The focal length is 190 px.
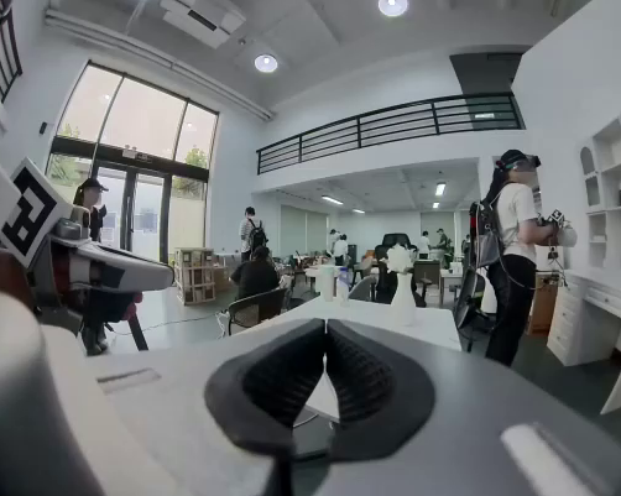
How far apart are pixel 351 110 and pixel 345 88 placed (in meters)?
0.692

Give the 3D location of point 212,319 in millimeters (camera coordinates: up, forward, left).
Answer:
(-1015, 2419, 1369)

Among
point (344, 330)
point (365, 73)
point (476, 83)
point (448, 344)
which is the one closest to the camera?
point (344, 330)

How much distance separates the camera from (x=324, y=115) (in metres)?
3.675

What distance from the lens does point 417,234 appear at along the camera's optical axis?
4.970 m

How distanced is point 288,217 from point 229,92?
3.793 meters

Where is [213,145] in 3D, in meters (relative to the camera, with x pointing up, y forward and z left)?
(2.517, 4.024, 2.512)

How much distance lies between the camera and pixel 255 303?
1436 millimetres

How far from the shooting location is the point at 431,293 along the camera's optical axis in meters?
3.242

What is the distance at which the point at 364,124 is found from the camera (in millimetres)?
3205

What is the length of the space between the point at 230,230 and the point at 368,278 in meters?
3.908

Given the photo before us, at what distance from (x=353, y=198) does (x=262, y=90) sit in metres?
4.165

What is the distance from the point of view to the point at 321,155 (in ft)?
12.758

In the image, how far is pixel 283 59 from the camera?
10.270 feet

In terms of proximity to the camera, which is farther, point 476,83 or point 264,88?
point 264,88

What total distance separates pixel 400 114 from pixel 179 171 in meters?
4.845

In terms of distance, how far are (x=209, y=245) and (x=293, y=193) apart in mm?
2773

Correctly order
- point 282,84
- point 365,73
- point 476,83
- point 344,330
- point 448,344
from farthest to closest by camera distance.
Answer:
point 282,84, point 365,73, point 476,83, point 448,344, point 344,330

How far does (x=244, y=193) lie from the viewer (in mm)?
4649

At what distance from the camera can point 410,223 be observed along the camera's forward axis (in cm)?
505.8

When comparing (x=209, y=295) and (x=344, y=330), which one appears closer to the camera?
(x=344, y=330)

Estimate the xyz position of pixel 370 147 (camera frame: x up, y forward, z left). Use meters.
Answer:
(1.908, 3.114, -1.134)
